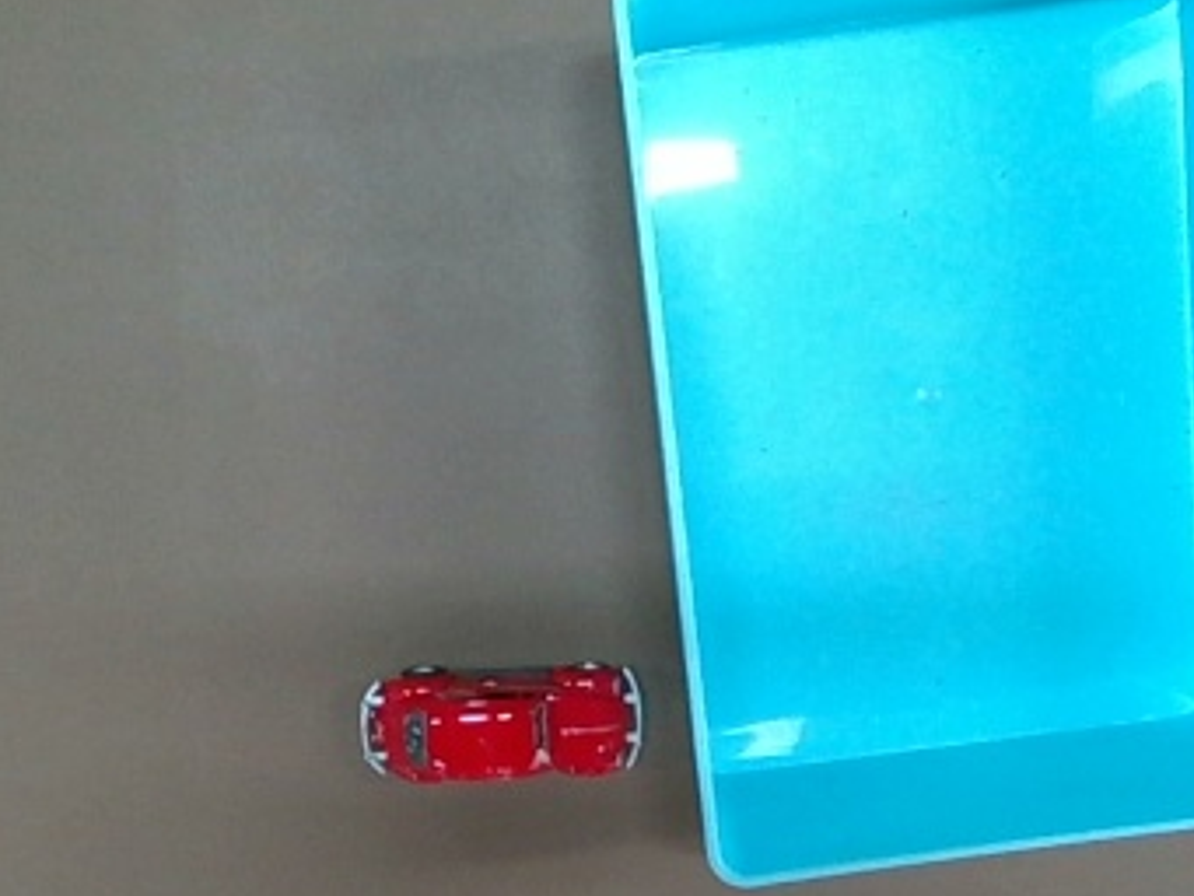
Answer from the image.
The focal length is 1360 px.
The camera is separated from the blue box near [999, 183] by 21.1 inches.
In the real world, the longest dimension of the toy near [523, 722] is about 4.5 inches.
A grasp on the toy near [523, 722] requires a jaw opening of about 1.7 inches.
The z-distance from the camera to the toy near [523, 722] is 21.2 inches.
